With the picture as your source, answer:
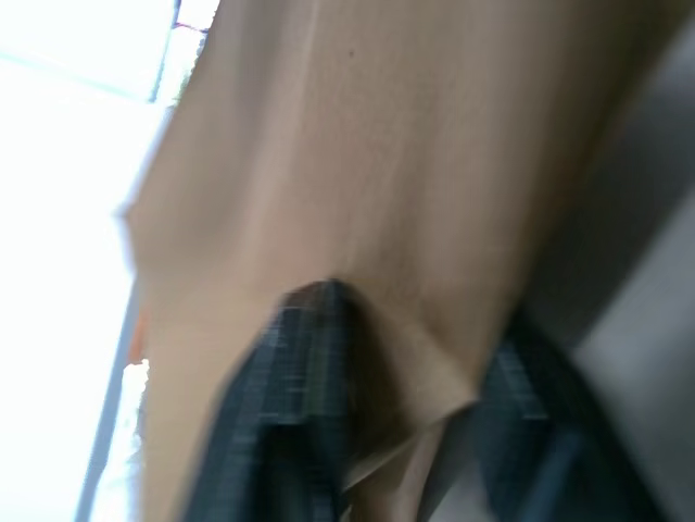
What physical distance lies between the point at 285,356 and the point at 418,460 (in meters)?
0.035

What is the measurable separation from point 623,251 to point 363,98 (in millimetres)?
60

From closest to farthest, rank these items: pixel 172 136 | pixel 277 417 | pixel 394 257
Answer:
pixel 277 417, pixel 394 257, pixel 172 136

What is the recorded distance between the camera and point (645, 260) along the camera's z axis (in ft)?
0.229

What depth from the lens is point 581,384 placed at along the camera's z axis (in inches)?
2.60

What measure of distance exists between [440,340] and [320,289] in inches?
0.95

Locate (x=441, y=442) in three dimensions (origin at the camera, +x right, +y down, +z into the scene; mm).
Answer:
(17, 34, 79)

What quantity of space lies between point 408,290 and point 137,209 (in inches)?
9.00

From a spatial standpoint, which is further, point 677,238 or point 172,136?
point 172,136

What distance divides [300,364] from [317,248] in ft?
0.132

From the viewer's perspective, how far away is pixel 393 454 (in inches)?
3.13

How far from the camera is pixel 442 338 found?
0.238 feet

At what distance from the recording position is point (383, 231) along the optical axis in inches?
3.41

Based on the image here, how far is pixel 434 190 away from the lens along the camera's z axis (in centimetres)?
7.8

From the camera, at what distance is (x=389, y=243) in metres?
0.085

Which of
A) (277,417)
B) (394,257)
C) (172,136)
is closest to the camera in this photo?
(277,417)

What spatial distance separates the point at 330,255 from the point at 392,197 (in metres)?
0.021

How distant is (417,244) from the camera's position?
80mm

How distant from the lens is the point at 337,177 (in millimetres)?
101

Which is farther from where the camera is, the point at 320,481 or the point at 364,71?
the point at 364,71

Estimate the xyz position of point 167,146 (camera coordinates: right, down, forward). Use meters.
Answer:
(-0.102, -0.066, 0.244)

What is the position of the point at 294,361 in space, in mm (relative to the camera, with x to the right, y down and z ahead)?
(-8, 16, 68)

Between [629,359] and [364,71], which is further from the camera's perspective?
[364,71]
